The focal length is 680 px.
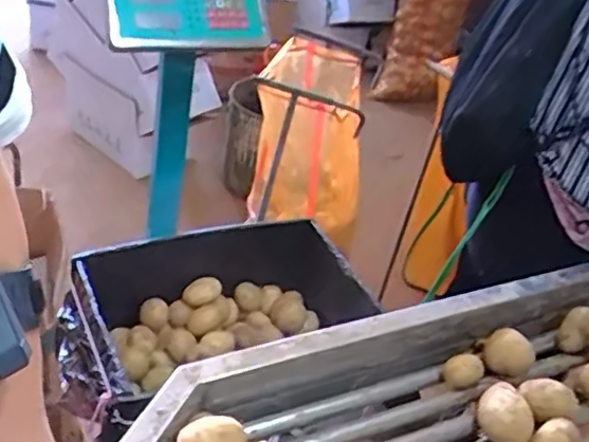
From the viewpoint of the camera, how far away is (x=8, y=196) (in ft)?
1.26

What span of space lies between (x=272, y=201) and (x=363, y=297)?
542mm

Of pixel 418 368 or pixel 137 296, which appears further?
pixel 137 296

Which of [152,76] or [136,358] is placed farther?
[152,76]

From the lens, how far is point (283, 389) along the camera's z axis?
0.66 meters

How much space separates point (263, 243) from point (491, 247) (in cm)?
36.2

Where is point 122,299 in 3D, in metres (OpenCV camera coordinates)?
(-0.272, 0.124, 1.061)

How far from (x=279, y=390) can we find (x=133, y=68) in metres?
1.51

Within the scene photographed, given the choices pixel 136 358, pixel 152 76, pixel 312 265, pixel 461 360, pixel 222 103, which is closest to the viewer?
pixel 461 360

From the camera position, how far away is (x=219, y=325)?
3.359 feet

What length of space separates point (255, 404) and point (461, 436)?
7.93 inches

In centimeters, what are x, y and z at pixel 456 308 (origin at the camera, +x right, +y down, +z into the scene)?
(17.0, 9.2, 72.6)

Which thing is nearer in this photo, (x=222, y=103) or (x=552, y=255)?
(x=552, y=255)

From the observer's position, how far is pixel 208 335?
100.0 centimetres

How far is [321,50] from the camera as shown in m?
1.62

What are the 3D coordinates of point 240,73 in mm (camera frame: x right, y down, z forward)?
(-172, -471, 2164)

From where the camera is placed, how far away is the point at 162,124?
3.574 feet

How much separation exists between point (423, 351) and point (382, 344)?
55 mm

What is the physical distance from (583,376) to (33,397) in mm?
561

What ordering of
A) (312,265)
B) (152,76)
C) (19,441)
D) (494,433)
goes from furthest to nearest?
(152,76), (312,265), (494,433), (19,441)

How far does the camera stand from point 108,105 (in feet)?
6.91

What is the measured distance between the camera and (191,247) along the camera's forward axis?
1.08 m

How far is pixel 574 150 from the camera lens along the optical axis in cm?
90.0
